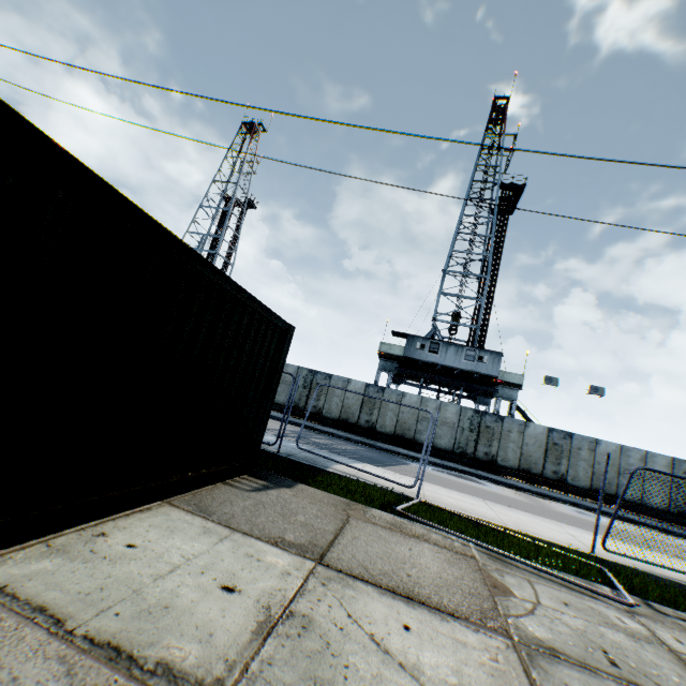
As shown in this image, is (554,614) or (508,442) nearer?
(554,614)

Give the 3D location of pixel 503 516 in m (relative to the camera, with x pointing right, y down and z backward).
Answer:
(4.14, 4.47, -8.85)

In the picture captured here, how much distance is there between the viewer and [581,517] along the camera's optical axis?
13633 millimetres

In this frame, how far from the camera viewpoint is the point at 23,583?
2.37 metres

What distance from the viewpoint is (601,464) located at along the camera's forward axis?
19.1 metres

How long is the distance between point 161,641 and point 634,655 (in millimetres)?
4609

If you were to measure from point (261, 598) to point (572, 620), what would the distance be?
3.72 meters

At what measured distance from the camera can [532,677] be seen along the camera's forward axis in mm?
2787

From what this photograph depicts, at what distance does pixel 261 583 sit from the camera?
3.10 meters

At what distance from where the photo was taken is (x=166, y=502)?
4305mm

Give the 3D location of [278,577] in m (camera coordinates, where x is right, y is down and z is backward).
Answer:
(-0.62, 2.24, -3.28)

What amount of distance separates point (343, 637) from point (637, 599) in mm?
5449

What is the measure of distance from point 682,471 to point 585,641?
2170 cm

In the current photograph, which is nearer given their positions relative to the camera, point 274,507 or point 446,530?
point 274,507

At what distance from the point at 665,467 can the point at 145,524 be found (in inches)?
981

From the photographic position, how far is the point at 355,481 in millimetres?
8305

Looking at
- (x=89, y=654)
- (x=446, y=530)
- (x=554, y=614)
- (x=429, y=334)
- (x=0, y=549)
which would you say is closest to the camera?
(x=89, y=654)

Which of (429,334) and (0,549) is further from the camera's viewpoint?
(429,334)

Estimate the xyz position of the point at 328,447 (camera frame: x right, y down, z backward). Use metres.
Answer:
(-0.61, 4.41, -14.47)

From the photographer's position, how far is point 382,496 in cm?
732

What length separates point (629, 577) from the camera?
6383mm

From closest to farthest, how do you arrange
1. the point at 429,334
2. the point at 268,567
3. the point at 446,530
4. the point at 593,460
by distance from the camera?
1. the point at 268,567
2. the point at 446,530
3. the point at 593,460
4. the point at 429,334

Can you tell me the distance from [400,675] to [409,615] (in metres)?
0.84
